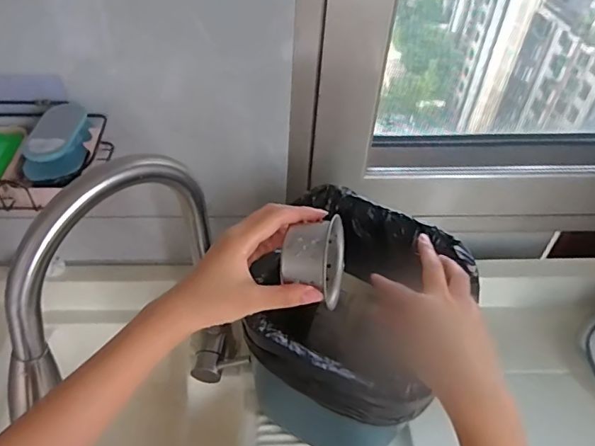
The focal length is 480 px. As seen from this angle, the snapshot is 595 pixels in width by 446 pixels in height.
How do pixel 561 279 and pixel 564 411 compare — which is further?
pixel 561 279

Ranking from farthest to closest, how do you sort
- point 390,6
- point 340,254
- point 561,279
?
point 561,279, point 390,6, point 340,254

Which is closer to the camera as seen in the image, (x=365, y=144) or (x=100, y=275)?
(x=365, y=144)

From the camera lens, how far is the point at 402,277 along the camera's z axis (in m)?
0.58

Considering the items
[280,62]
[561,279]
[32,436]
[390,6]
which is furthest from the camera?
[561,279]

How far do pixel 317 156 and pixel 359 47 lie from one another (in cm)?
15.4

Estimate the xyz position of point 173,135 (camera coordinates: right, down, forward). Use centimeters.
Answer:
(-16.4, -11.6, 62.2)

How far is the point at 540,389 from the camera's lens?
748 mm

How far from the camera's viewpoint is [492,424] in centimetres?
36.0

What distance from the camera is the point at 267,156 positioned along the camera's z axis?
68.5 centimetres

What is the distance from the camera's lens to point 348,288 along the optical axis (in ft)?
2.04

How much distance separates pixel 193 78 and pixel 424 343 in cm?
41.5

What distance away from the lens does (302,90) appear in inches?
22.55

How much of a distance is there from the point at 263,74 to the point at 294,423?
0.46 meters

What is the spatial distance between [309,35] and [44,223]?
338 millimetres

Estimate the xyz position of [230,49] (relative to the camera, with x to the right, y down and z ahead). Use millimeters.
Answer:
(-85, -220, 595)

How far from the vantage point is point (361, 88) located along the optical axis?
584 millimetres

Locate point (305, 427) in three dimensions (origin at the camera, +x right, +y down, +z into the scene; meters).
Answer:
(0.009, 0.268, 0.657)

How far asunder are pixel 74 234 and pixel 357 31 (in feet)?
1.72

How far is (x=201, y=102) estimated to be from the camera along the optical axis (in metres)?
0.62

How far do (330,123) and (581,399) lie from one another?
1.694 ft

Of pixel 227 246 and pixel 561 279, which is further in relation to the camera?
pixel 561 279

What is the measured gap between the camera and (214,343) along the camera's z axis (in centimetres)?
67.0
